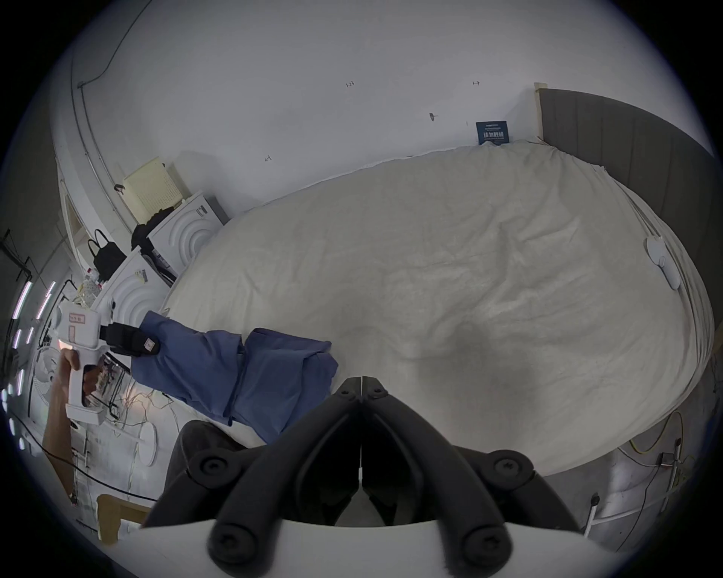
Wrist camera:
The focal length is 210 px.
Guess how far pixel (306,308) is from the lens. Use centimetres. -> The depth is 40 centimetres.
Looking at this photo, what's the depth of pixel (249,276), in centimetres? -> Approximately 57 centimetres.
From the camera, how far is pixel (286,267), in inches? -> Approximately 20 inches.
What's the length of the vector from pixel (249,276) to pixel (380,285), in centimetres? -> I'd say 41 centimetres.
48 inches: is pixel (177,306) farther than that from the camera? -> no
